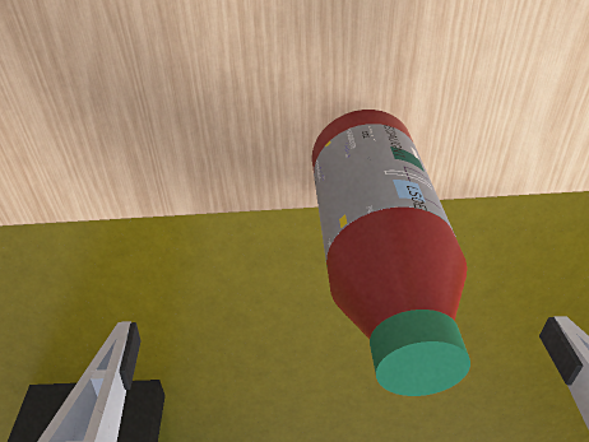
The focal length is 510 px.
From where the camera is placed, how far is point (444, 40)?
23.8 centimetres

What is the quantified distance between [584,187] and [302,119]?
161mm

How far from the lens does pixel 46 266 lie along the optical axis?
4.885 feet

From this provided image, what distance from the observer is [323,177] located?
0.237 metres

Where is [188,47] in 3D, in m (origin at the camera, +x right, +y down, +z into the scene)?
(-0.048, -0.078, 0.232)

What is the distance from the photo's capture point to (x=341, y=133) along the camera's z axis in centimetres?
24.6

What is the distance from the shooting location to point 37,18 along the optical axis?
0.720ft

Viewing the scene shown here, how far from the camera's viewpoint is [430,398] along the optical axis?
6.605ft

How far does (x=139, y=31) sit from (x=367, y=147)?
0.113 metres

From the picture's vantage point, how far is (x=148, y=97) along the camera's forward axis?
24.5 centimetres

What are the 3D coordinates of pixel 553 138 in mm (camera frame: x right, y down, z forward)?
(131, -42, 273)

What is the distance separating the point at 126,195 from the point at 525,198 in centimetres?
134.4

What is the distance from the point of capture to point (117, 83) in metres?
0.240
